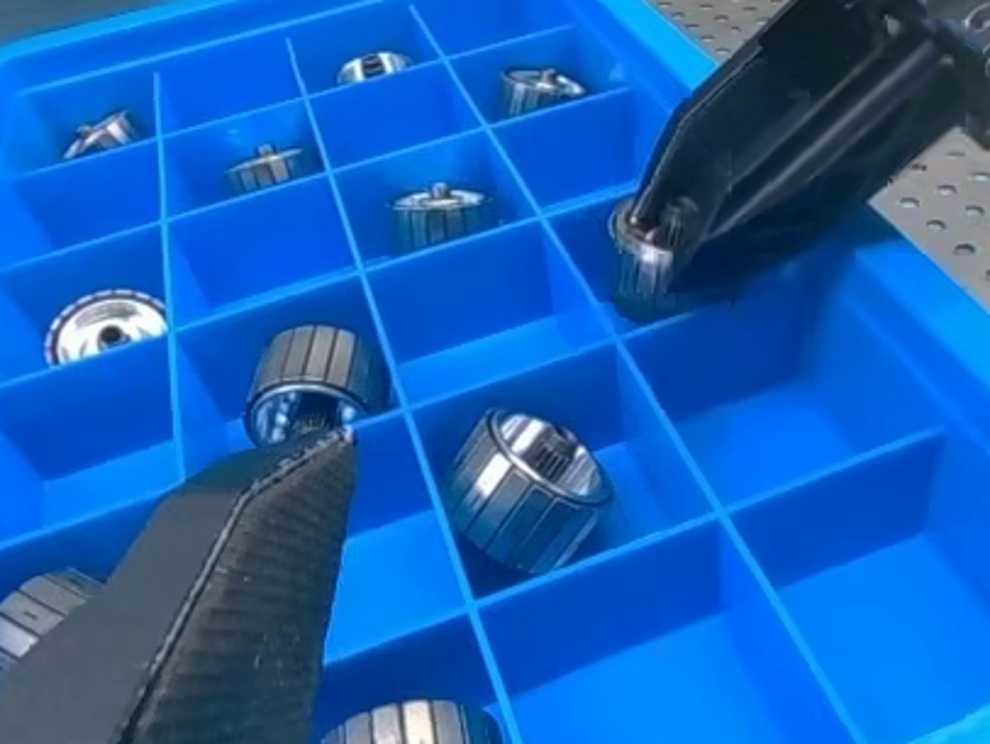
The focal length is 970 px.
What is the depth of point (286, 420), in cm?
23.8
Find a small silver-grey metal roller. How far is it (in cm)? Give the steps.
Location: (323, 376)
Edges: (253, 393), (383, 361)
Span in the image = √((383 - 253)² + (393 - 361)²) = 134 px
Real span ≈ 3.3 cm
Distance from the camera = focal length · real span / span in the image = 970 · 3.3 / 134 = 23.9 cm
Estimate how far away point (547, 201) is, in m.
0.32
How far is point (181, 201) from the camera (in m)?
0.31
